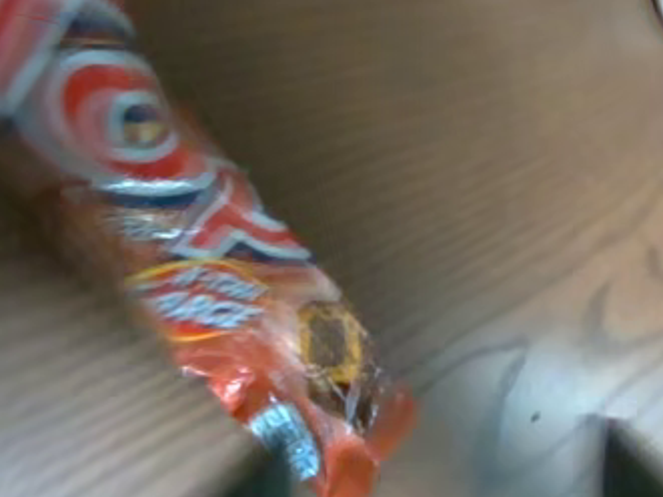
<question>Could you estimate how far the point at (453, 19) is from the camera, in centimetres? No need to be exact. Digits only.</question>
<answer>24</answer>
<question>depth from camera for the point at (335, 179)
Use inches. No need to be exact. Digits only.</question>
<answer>8</answer>
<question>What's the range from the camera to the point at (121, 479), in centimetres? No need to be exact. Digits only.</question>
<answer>16</answer>
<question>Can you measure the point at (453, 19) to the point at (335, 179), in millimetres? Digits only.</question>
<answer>89</answer>
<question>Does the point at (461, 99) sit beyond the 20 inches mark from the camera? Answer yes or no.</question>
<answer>No</answer>
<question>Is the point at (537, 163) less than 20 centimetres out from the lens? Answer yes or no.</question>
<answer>No</answer>
